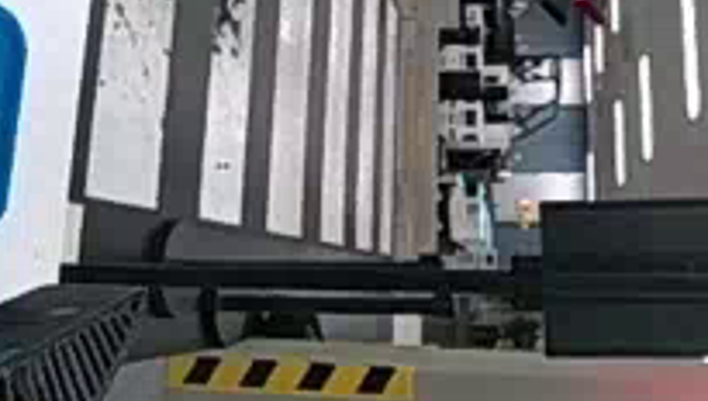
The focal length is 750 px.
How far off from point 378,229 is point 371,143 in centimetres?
79.4

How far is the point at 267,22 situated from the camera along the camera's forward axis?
3361mm

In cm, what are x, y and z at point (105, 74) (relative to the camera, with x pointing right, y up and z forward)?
(-68.3, 35.2, 208.7)

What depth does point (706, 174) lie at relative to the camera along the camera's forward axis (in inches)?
245.33

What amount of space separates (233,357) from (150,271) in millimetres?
850

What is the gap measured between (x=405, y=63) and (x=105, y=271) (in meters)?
5.946

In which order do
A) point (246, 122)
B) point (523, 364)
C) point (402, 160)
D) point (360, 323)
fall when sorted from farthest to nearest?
point (402, 160) → point (360, 323) → point (246, 122) → point (523, 364)

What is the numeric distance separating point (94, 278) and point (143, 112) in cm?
69.2

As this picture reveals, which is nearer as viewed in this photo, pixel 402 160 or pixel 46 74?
pixel 46 74

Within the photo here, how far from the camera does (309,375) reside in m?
2.418

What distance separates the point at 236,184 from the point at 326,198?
144.5 centimetres

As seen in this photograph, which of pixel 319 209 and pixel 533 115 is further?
pixel 533 115

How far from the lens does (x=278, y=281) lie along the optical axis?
1686mm

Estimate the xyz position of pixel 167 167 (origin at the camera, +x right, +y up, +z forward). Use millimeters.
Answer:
(-600, 112, 2475)

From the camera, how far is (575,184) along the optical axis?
11.545m

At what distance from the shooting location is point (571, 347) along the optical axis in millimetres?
1674

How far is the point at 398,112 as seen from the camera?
7020 mm

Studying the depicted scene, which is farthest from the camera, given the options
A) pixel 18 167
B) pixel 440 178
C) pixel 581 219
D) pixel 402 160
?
pixel 440 178

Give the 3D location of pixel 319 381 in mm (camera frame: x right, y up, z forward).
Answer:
(-102, -554, 2412)

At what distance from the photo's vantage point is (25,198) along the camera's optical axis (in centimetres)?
59.4

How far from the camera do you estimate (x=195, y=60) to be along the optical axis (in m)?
2.648

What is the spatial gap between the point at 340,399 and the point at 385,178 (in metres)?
4.090
